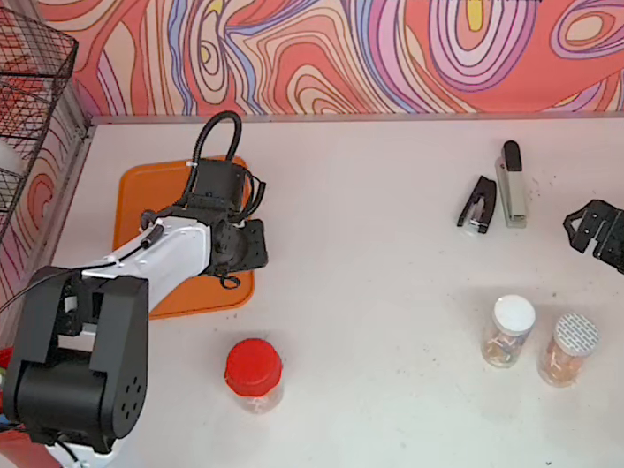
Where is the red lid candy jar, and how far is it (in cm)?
(252, 365), 82.2 cm
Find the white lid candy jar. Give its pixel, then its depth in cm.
(515, 314), 84.3 cm
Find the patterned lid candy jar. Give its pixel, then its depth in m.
(575, 335), 0.821 m
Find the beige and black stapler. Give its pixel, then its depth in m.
(510, 166), 1.092 m
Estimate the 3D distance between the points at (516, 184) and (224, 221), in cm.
54.1
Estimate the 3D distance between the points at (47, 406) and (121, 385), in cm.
6.0
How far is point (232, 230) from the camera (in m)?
0.775
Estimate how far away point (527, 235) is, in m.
1.069
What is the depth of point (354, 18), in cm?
111.2
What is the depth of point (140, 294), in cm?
51.5
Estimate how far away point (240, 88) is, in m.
1.214
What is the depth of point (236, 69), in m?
1.179
